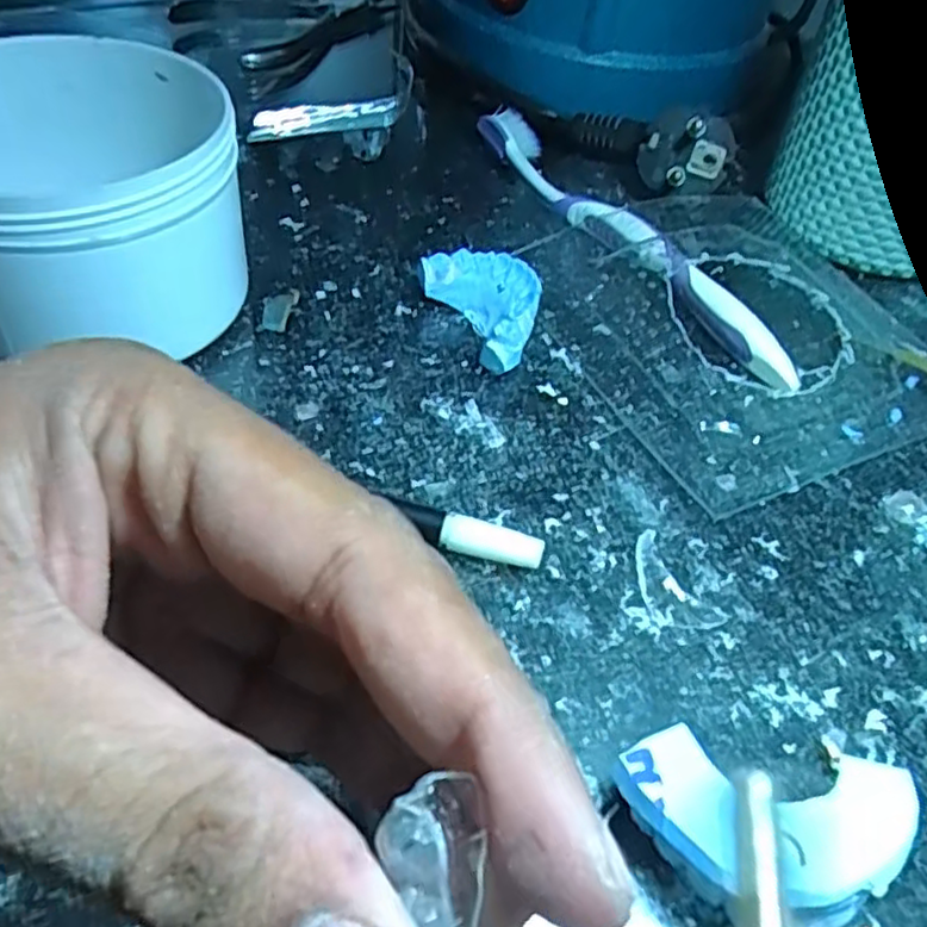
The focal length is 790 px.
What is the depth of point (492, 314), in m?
0.251
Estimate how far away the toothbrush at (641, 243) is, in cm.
29.7
